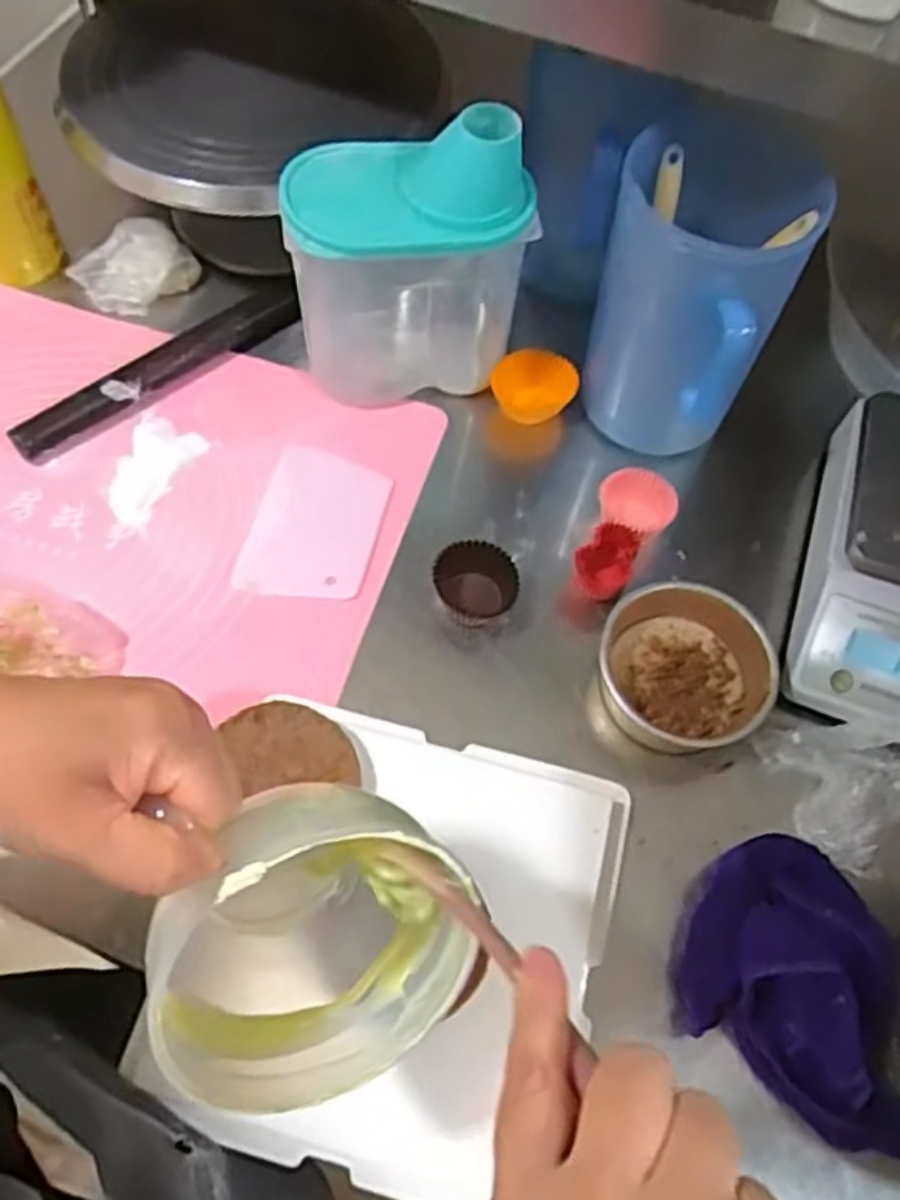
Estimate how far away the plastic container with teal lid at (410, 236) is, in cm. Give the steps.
Opposite edges: (471, 104), (471, 396)
True size ≈ 20.3 cm
Size in pixels = 396 - 104 = 292 px
Focal length ≈ 890 px
Depth = focal length × true size / size in pixels = 890 × 20.3 / 292 = 61.9 cm
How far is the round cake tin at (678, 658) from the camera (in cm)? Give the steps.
Opposite edges: (598, 668), (779, 668)
True size ≈ 11.6 cm
Size in pixels = 779 - 598 = 181 px
Depth = focal length × true size / size in pixels = 890 × 11.6 / 181 = 57.0 cm
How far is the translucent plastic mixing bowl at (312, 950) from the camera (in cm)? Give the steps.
Opposite edges: (144, 954), (479, 954)
True size ≈ 13.3 cm
Size in pixels = 479 - 144 = 335 px
Depth = focal length × true size / size in pixels = 890 × 13.3 / 335 = 35.3 cm
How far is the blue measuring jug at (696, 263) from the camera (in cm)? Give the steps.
Opposite edges: (764, 123), (598, 433)
True size ≈ 24.2 cm
Size in pixels = √((764 - 598)² + (433 - 123)²) = 352 px
Depth = focal length × true size / size in pixels = 890 × 24.2 / 352 = 61.2 cm
